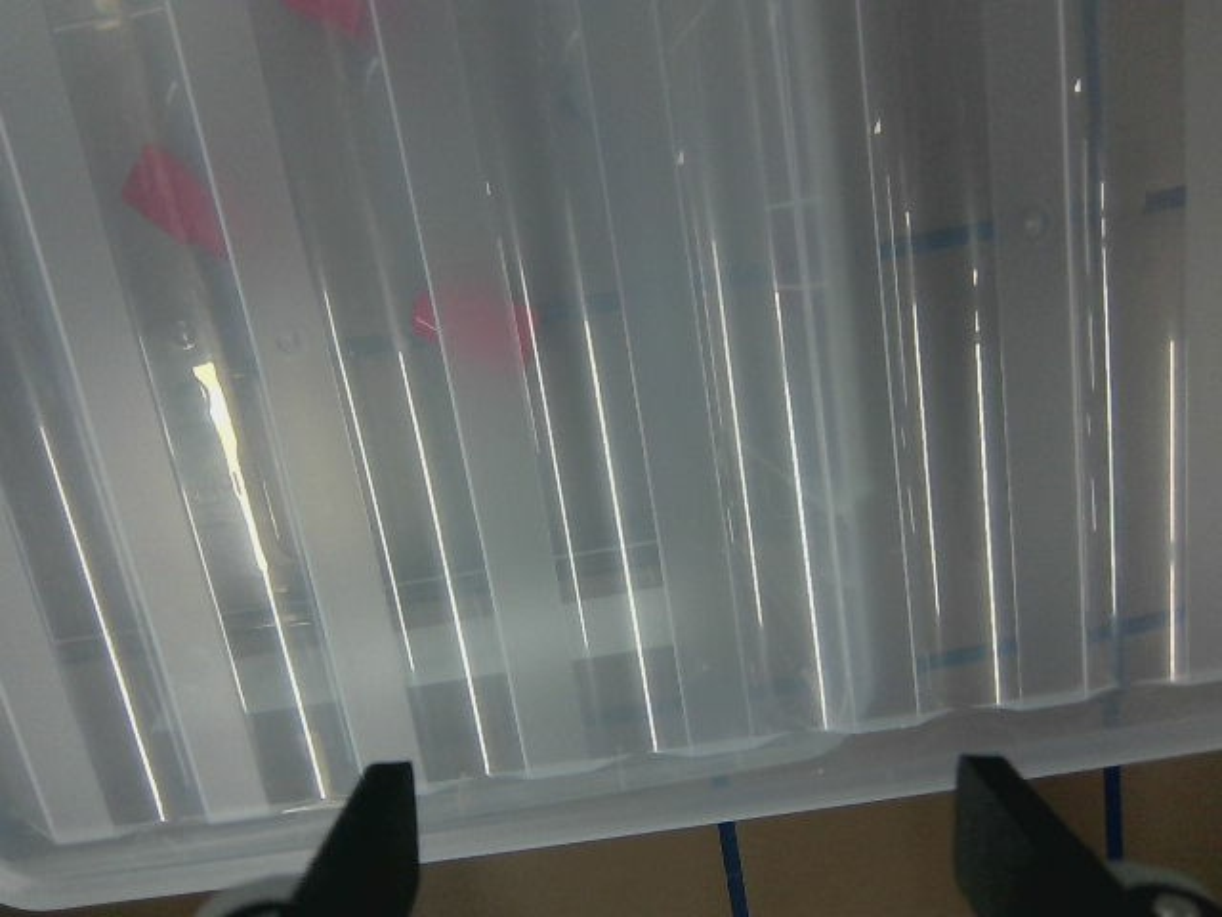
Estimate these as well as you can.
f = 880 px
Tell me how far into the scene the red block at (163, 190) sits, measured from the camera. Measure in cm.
28.4 centimetres

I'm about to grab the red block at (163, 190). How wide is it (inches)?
0.8 inches

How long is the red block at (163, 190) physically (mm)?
34 millimetres

